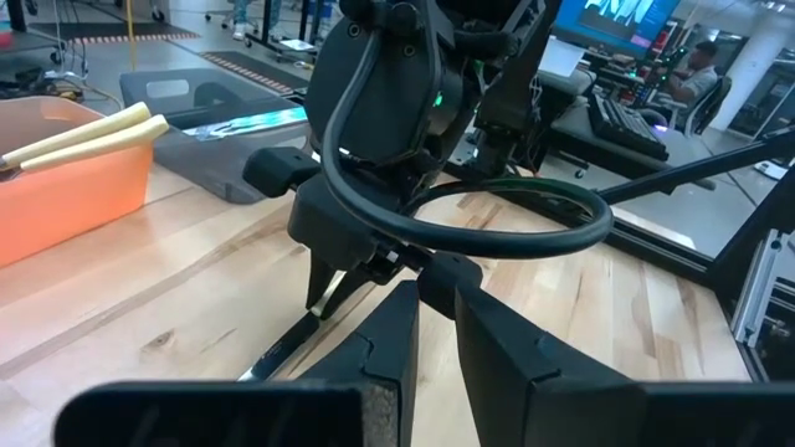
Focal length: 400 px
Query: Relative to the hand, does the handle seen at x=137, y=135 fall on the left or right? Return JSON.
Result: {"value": "left"}
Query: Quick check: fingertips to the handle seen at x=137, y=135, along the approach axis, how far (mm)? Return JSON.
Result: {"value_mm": 250}
